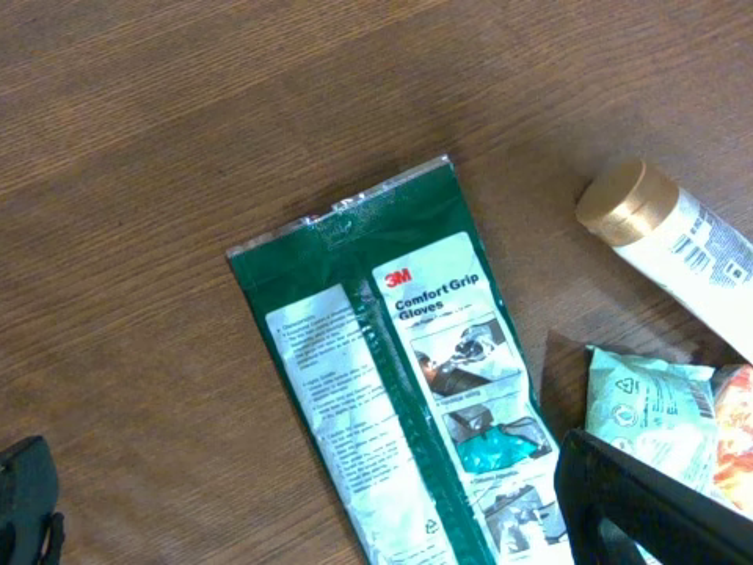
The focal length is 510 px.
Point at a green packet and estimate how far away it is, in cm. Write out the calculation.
Position in the image: (367, 284)
Edge pixels: (310, 434), (520, 354)
Size in pixels = √((520 − 310)² + (434 − 354)²) = 225 px
True size ≈ 13.2 cm
Depth = focal length × true size ÷ size in pixels = 510 × 13.2 ÷ 225 = 29.9 cm
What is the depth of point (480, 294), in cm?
29.6
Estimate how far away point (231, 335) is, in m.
0.31
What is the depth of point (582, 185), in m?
0.33
